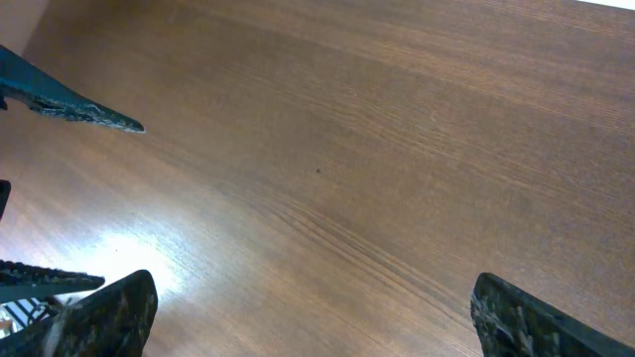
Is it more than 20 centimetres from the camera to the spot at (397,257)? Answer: yes
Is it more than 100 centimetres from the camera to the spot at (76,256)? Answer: no
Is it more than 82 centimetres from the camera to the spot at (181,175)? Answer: no
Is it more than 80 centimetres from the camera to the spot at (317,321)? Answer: no
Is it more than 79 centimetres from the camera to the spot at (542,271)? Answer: no
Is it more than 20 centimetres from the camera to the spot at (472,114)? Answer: yes
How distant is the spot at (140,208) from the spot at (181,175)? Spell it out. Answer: ten centimetres
